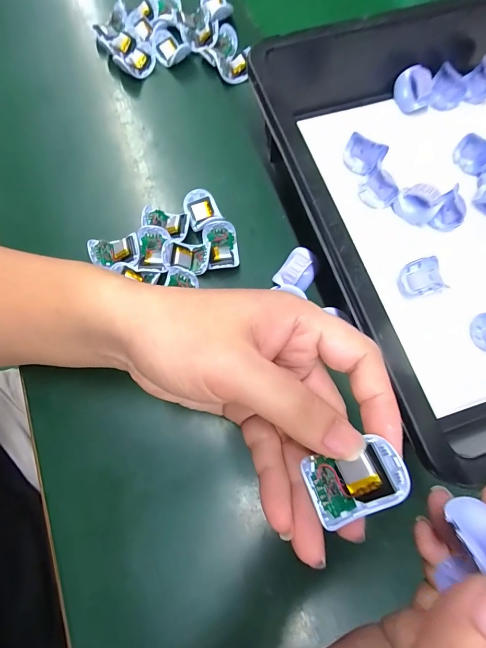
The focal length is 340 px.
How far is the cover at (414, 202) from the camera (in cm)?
30.3
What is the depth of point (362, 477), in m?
0.140
